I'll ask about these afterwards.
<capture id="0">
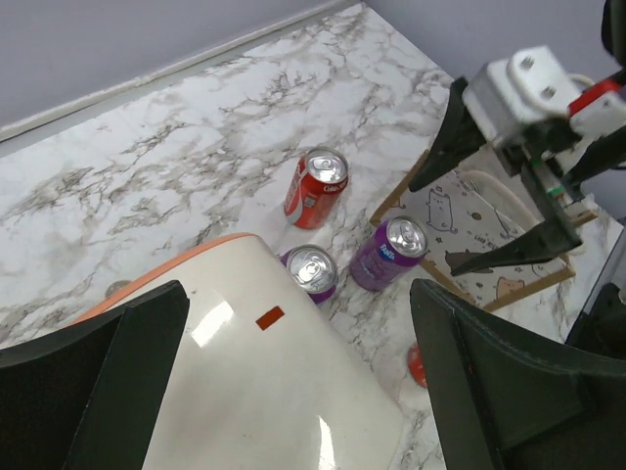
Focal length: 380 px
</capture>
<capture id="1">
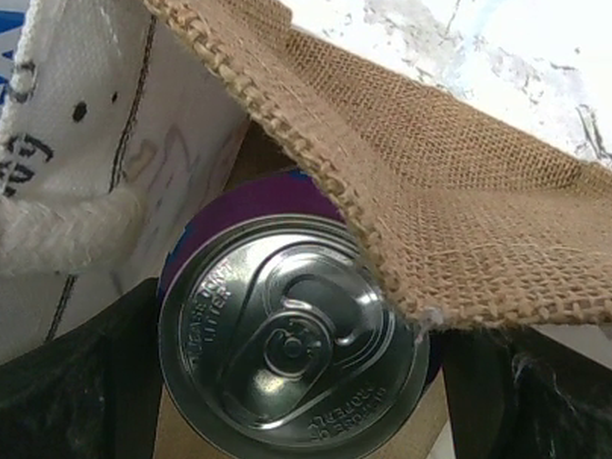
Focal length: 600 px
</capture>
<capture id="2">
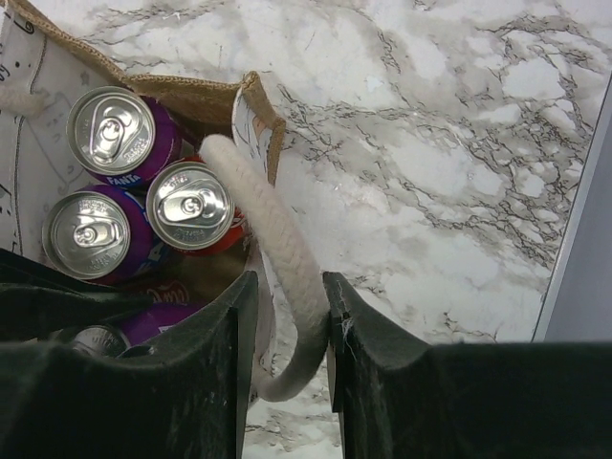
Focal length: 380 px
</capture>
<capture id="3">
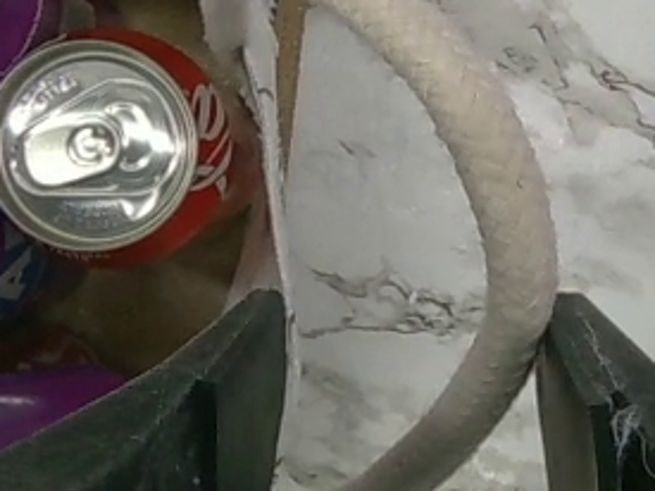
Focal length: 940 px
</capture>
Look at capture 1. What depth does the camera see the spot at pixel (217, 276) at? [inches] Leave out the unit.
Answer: 4.6
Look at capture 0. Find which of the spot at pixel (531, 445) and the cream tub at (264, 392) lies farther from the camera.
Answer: cream tub at (264, 392)
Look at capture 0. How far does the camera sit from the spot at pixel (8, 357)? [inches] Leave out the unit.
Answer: 3.0
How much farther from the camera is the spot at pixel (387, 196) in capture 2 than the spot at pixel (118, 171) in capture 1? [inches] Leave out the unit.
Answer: 8.8
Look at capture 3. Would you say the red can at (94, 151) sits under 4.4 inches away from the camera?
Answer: No
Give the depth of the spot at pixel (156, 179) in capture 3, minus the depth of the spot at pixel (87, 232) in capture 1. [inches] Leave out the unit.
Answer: 5.2
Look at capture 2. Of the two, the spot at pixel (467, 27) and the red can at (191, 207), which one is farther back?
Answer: spot at pixel (467, 27)
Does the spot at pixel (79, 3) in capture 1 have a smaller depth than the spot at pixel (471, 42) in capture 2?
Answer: Yes
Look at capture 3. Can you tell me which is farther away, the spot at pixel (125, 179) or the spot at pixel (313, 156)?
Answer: spot at pixel (313, 156)
